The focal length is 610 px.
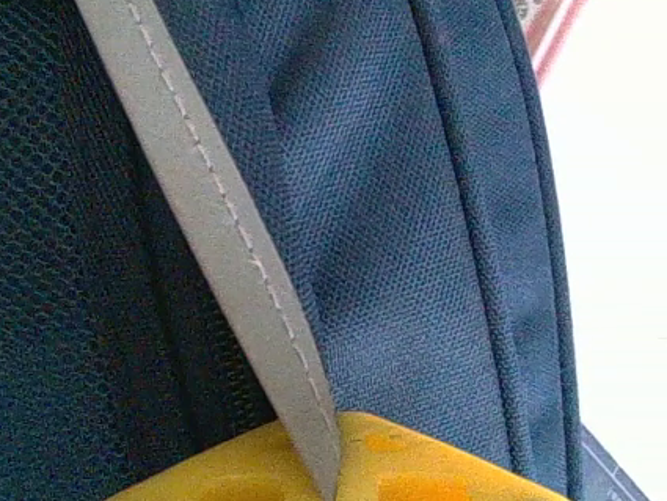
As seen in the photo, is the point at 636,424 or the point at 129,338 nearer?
the point at 129,338

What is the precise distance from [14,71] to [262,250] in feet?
0.154

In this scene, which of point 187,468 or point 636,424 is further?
point 636,424

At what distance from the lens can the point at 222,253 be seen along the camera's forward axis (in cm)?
7.2

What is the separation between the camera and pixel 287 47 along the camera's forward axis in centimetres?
11.2

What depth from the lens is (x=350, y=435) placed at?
0.269 ft

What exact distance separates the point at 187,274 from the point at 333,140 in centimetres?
4.1

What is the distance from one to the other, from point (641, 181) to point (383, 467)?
0.379m

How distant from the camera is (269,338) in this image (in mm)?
71

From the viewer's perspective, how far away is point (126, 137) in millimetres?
86

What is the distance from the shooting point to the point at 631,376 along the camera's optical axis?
1.307 feet

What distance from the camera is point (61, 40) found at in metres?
0.086

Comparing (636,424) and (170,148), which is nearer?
(170,148)

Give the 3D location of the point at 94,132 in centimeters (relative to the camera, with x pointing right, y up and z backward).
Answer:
(-3.4, 1.7, -8.6)

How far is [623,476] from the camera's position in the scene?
1.297 ft

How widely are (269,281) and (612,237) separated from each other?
363 mm

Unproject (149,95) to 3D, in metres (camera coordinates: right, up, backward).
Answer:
(-0.022, 0.019, -0.072)

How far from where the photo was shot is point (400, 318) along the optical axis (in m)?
0.116

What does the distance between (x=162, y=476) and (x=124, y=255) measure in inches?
1.20

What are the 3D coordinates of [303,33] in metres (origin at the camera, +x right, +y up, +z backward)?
(-0.006, 0.042, -0.115)
